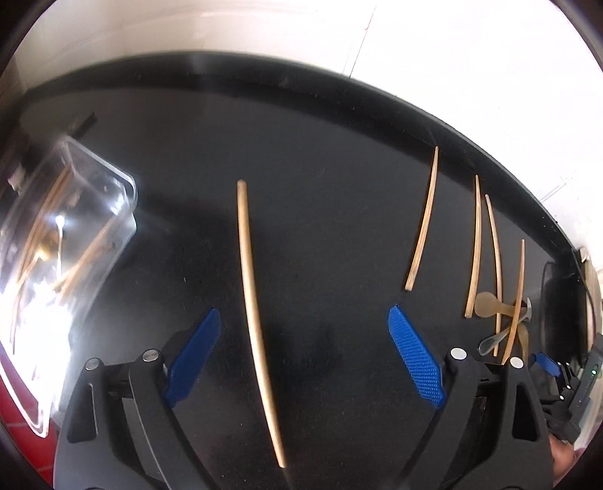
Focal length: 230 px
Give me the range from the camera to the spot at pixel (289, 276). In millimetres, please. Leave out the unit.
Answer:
185
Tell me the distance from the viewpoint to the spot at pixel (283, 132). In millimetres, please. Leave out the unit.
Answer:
250
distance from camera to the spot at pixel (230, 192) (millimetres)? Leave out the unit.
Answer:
206
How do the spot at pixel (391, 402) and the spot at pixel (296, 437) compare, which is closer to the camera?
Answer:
spot at pixel (296, 437)
